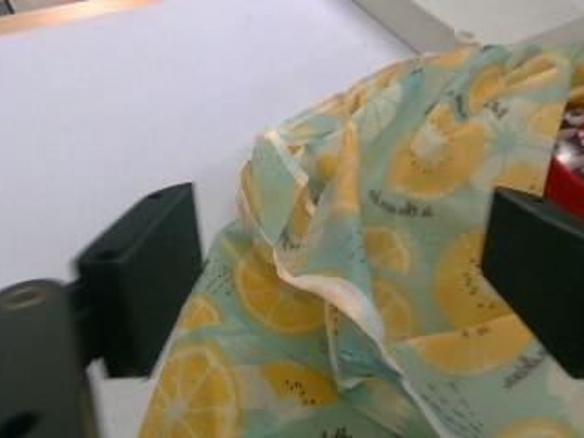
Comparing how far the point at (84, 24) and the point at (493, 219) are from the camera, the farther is the point at (84, 24).
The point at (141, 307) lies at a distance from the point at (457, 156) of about 0.134 metres.
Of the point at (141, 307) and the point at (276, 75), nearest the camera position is the point at (141, 307).
